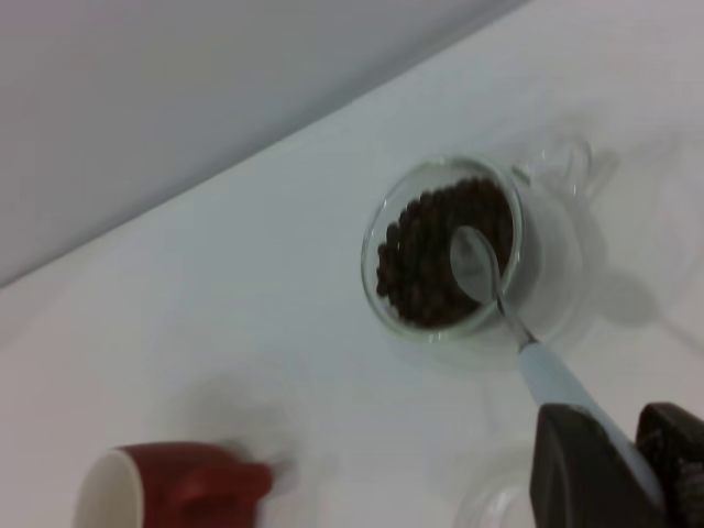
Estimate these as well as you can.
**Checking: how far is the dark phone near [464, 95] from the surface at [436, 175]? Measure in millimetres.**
I can't tell, because I don't see any dark phone.

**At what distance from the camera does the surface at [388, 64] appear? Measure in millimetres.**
about 475 millimeters

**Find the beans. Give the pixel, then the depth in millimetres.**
[424, 265], 309 millimeters

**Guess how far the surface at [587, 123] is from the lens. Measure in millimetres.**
about 354 millimeters

